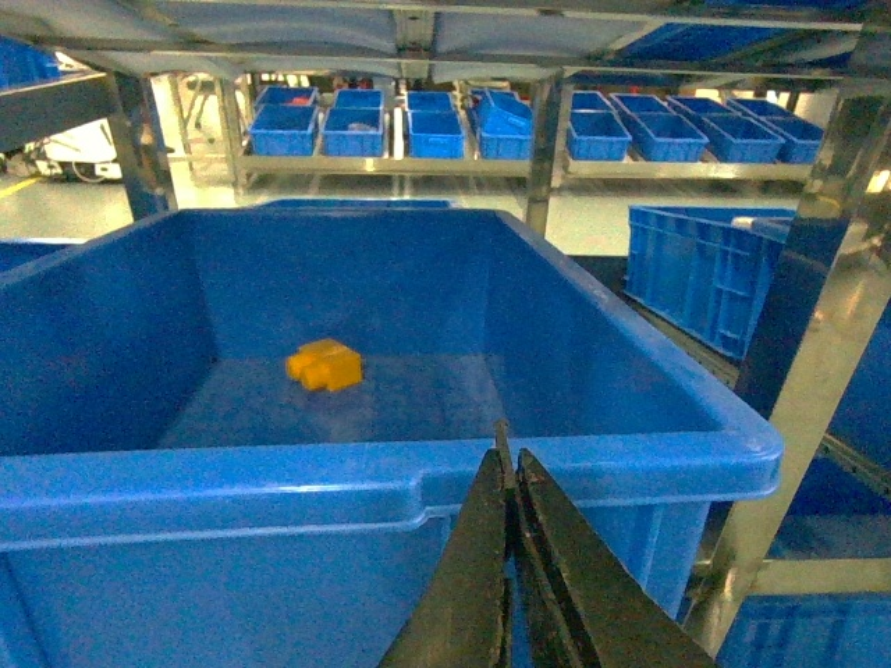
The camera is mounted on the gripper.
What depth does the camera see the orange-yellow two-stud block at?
56.6 centimetres.
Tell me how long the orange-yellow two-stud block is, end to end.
7.8 centimetres.
